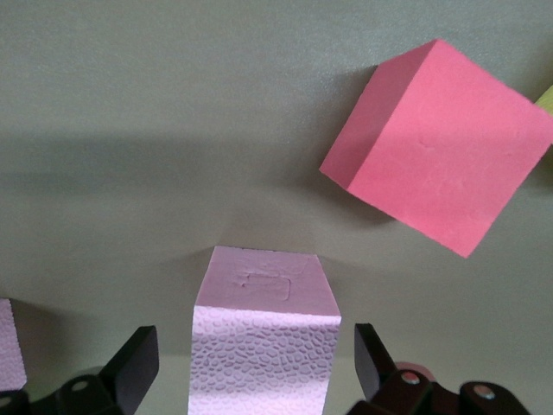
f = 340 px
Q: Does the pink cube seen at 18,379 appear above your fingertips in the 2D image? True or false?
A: False.
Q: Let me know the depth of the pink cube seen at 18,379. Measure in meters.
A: 0.202 m.
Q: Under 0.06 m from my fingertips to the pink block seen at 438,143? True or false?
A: False.
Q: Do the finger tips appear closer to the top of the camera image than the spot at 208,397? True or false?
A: True.
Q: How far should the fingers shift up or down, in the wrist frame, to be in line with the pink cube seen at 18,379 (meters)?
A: Down: 0.048 m.
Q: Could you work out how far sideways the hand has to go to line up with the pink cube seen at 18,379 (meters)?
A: Left: 0.147 m.
